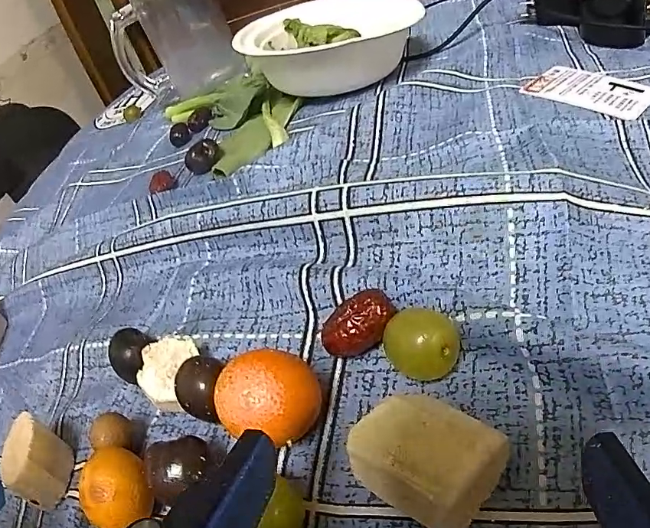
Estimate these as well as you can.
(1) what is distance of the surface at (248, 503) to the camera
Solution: Approx. 0.092 m
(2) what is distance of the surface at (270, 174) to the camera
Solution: Approx. 0.280 m
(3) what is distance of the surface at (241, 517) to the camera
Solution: Approx. 0.088 m
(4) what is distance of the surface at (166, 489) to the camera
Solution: Approx. 0.144 m
